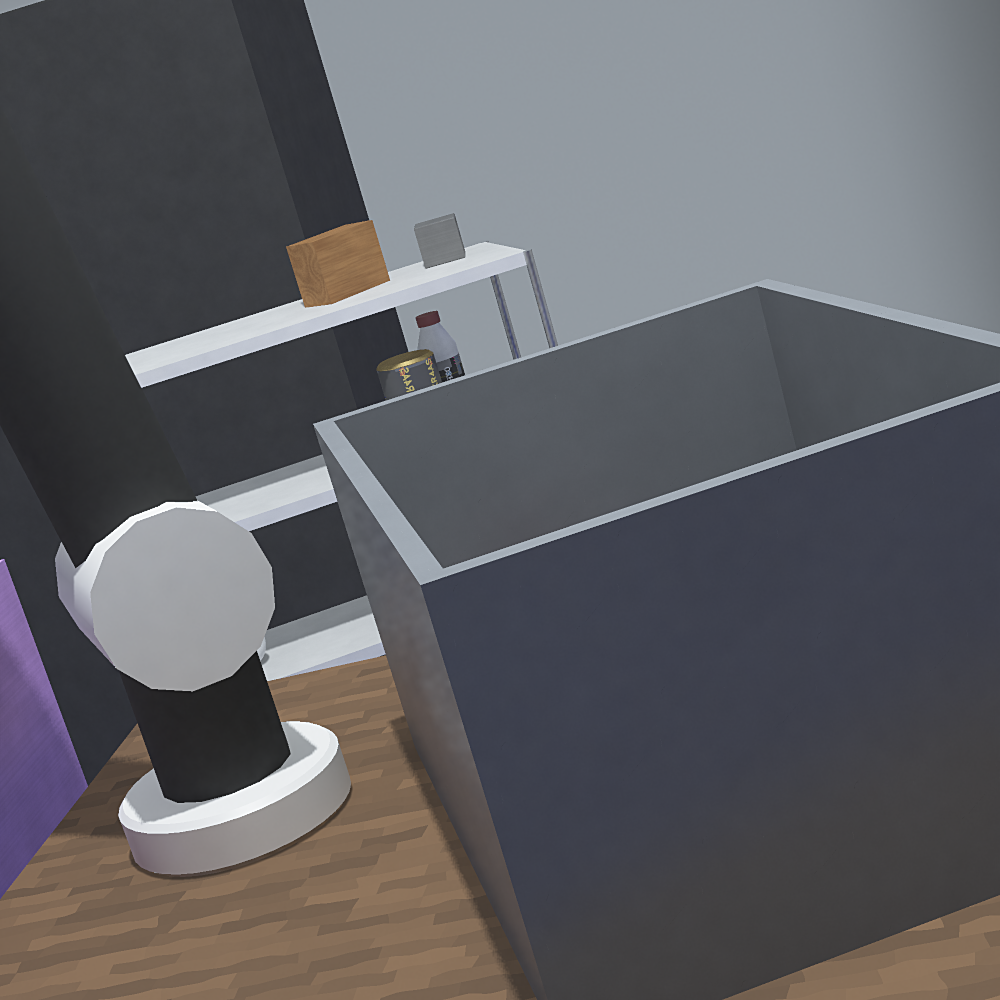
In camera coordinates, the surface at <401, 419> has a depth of one hundred ten centimetres.
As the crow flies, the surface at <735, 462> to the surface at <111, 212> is two hundred three centimetres.
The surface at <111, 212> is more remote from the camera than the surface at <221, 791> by one hundred ninety centimetres.
